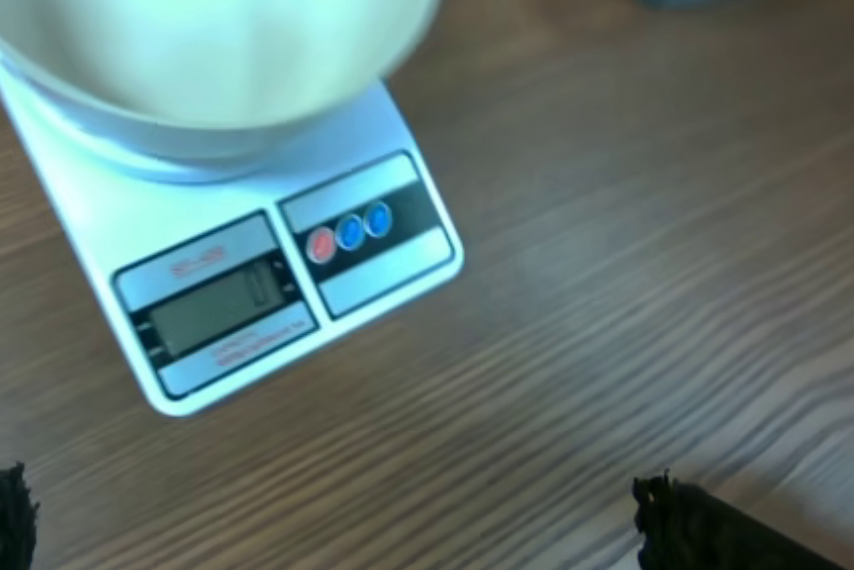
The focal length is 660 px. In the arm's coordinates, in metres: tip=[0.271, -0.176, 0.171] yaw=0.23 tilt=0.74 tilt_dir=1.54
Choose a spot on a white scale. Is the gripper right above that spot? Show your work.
White scale: at (241, 267)
Spot straight below the gripper: (244, 467)
Error right in the picture ≈ -0.006 m
Error up in the picture ≈ 0.078 m
Picture right, in the arm's axes = (cos(yaw), sin(yaw)) = (cos(0.23), sin(0.23)) = (0.974, 0.228)
Picture up, in the arm's axes = (-sin(yaw), cos(yaw)) = (-0.228, 0.974)
Move = error right × picture right + error up × picture up = -0.006 × (0.974, 0.228) + 0.078 × (-0.228, 0.974) = (-0.024, 0.075) m
New position = tip + move = (0.271, -0.176) + (-0.024, 0.075) = (0.247, -0.101) m
Length of the move = √((-0.024)² + 0.075²) = 0.079 m
Lined up (within 0.02 m)? 0.079 ≥ 0.02, so no
